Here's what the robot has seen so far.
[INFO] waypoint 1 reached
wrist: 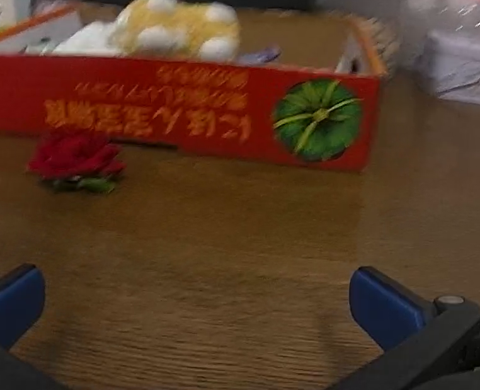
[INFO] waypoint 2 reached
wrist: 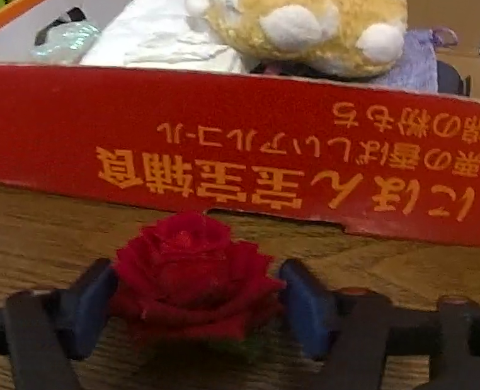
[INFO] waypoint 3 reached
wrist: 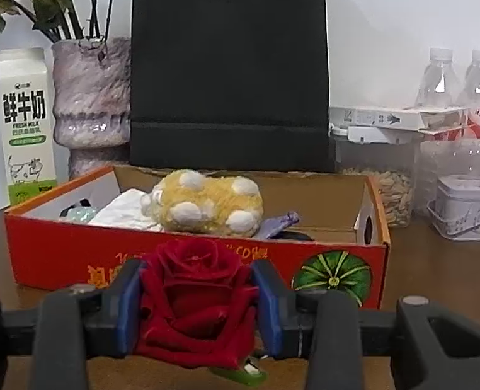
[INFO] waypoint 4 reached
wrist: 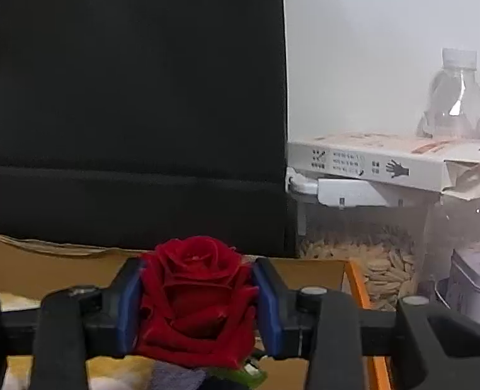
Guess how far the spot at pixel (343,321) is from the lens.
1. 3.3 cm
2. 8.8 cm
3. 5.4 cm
2

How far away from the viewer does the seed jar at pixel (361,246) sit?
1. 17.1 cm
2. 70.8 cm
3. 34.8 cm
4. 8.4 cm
3

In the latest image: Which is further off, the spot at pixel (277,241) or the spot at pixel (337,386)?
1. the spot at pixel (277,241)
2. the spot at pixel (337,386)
1

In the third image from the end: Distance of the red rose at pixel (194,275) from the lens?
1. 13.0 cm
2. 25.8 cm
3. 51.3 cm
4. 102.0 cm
1

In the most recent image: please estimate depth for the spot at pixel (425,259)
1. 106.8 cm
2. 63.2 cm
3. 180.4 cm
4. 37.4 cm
4

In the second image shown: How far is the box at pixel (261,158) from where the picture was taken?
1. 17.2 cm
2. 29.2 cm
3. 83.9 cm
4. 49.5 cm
1

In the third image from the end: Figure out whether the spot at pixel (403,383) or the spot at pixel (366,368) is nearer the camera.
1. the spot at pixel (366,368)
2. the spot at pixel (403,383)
1

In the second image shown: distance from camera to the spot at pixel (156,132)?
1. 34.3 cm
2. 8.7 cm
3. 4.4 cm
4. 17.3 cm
4

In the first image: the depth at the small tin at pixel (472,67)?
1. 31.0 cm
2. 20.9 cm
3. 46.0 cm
3

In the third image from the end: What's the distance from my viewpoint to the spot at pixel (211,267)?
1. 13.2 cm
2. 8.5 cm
1

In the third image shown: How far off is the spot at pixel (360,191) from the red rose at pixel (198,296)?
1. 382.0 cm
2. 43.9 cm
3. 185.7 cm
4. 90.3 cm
2

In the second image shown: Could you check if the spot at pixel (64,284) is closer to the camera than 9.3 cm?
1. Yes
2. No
2

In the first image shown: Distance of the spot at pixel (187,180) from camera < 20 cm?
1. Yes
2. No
2

